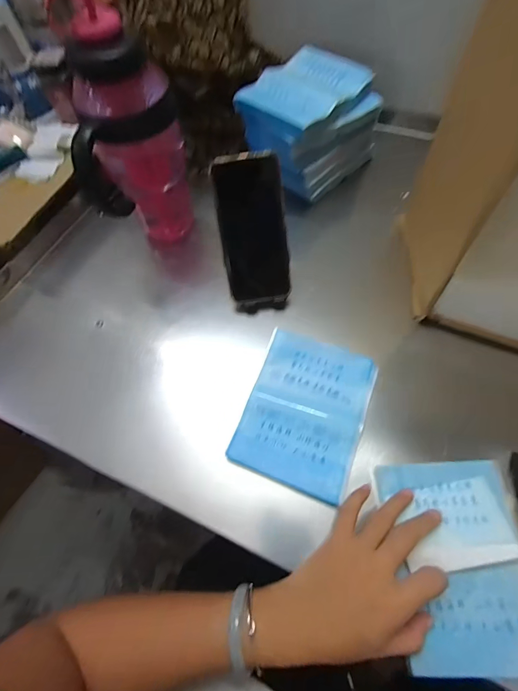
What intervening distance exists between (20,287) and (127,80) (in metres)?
0.327

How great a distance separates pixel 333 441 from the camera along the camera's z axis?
34.8 cm

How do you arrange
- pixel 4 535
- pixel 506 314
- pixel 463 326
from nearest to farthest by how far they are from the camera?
pixel 463 326, pixel 506 314, pixel 4 535

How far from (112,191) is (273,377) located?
0.921 feet

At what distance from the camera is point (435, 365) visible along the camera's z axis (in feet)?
2.072

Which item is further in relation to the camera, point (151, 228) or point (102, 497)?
point (102, 497)

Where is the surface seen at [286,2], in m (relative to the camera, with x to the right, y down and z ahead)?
(0.048, -0.592, 0.579)

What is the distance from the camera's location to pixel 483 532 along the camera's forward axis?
305mm

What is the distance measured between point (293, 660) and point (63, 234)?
1.986 ft

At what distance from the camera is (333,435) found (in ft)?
1.148

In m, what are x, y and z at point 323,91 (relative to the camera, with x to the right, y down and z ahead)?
(0.088, -0.347, 0.459)

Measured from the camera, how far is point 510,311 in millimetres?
450

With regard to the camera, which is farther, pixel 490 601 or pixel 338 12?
pixel 338 12

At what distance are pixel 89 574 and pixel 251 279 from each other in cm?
101.1

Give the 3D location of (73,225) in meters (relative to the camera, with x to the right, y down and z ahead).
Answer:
(-0.301, -0.194, 0.544)

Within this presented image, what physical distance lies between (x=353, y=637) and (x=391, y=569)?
5.7 cm

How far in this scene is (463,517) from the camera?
12.35 inches

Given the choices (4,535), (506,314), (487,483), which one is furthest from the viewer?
(4,535)

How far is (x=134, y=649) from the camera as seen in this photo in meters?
0.271

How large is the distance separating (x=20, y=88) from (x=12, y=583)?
122.2 cm

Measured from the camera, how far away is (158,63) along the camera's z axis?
49.2cm

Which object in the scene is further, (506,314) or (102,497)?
(102,497)

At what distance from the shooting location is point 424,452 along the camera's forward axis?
2.098 ft
